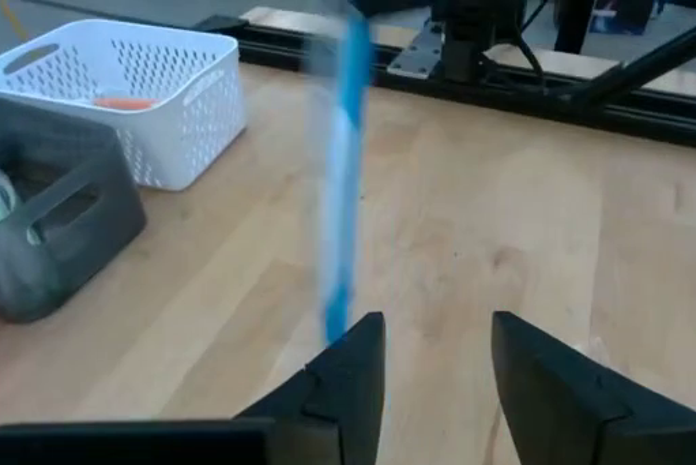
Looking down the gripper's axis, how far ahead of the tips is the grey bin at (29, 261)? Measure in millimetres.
Approximately 161 millimetres.
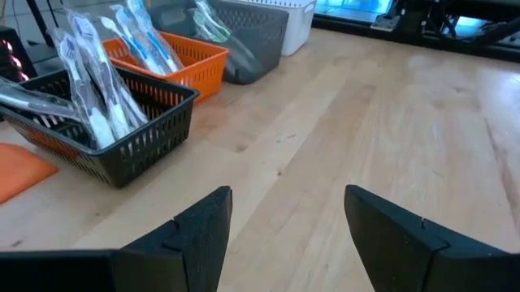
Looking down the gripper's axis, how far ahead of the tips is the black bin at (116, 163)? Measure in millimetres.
Approximately 92 millimetres.
